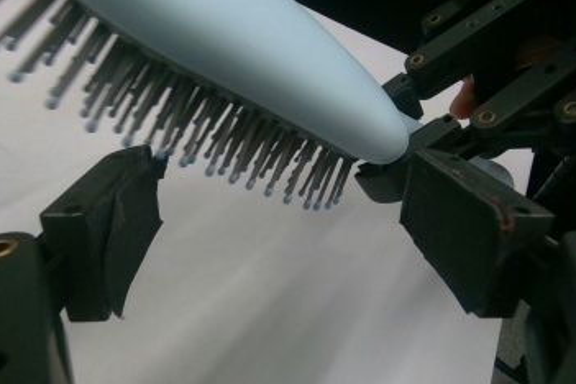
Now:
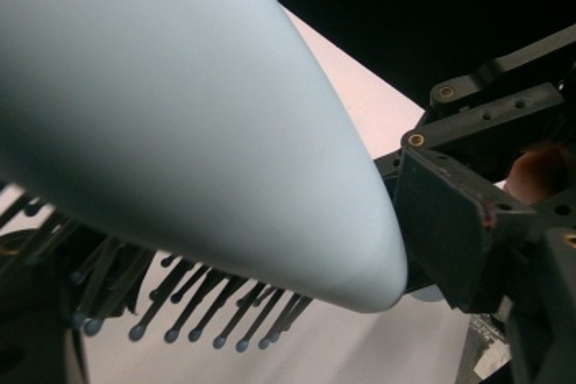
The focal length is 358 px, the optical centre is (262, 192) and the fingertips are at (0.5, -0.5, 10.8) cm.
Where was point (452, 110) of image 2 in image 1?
[442, 29]
